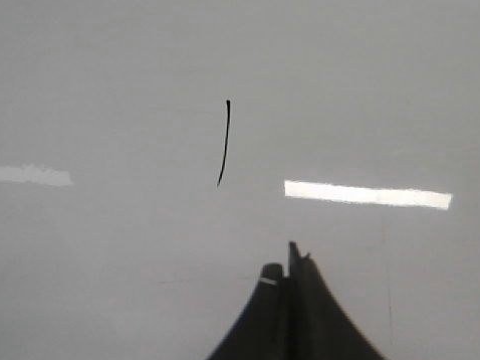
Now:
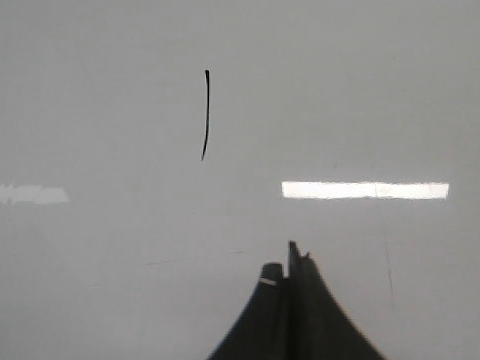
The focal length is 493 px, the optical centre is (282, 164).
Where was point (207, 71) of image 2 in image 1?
[228, 101]
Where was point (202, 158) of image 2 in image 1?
[219, 181]
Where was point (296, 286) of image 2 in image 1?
on the gripper
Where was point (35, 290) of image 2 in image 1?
[52, 300]
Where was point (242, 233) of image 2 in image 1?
[252, 258]
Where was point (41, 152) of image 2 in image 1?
[64, 167]
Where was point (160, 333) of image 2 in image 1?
[168, 349]
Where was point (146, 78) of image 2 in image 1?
[168, 103]
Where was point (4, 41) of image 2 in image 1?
[34, 58]
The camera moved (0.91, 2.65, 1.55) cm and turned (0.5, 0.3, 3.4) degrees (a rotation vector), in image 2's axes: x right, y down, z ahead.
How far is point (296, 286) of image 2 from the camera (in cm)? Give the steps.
Same point in image 1: it moves with the camera, so can't triangulate
Depth by eye: about 9.9 cm
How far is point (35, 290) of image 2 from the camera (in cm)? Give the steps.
Same point in image 1: (52, 300)
Lens distortion: small
Without the rotation = (52, 300) rotated by (-0.5, -0.3, -3.4) degrees = (57, 319)
Parallax in y = 319 - 290 = 29 px
Pixels from centre = 319 - 164 = 155 px
Depth = (focal length * move down - pixels from centre * move ahead) / parallax = (493 * 2.65 - 155 * 1.55) / 29 = (1306.45 - 240.25) / 29 = 1066.2 / 29 = 36.8 cm
